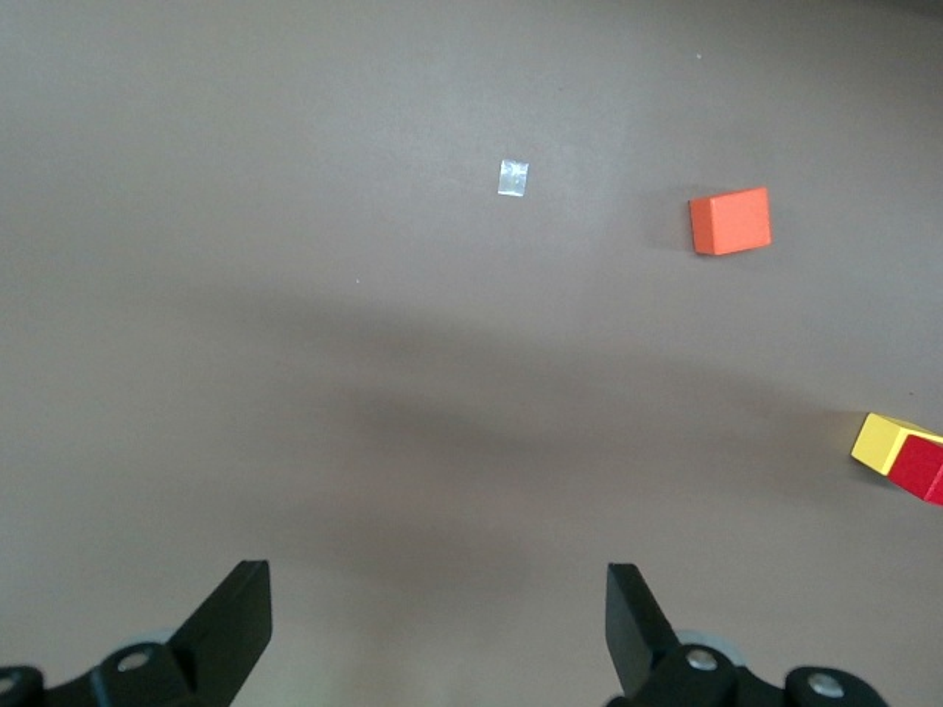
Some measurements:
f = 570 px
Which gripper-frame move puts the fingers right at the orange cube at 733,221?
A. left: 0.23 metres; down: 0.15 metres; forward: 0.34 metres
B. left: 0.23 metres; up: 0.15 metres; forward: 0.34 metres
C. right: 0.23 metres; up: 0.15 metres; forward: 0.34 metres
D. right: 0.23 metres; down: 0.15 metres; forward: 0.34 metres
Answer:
C. right: 0.23 metres; up: 0.15 metres; forward: 0.34 metres
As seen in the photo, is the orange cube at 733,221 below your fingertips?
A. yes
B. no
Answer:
B. no
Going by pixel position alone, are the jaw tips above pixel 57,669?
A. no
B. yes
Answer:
B. yes
